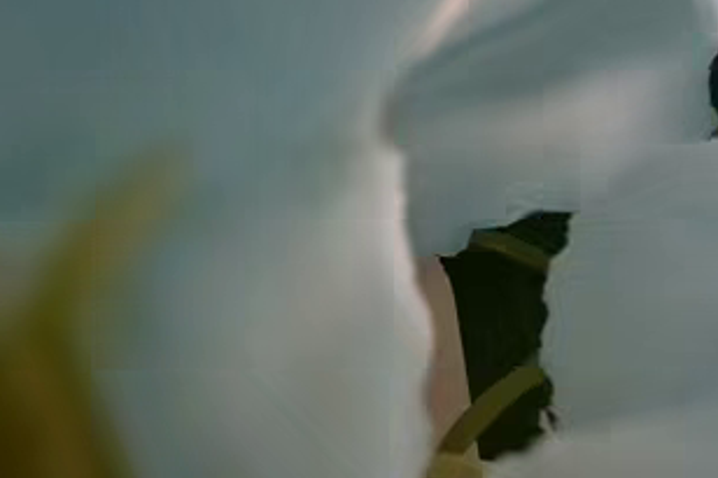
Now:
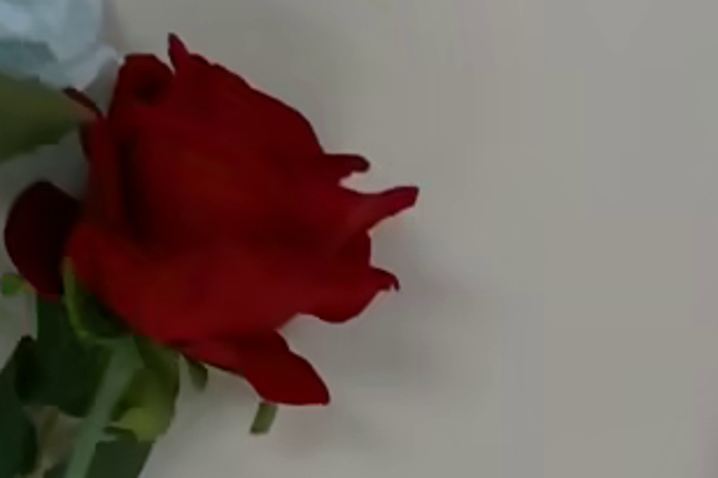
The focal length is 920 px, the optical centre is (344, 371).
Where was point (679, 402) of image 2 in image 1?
out of view
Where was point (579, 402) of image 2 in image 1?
out of view
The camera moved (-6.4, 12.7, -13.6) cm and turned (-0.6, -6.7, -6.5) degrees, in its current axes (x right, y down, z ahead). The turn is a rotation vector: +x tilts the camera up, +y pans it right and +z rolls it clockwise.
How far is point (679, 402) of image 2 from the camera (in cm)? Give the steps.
Match in image 1: out of view, so can't triangulate
Depth by eye ~ 25.9 cm
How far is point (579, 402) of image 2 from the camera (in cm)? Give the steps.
Match in image 1: out of view, so can't triangulate
Depth by eye ~ 25.9 cm
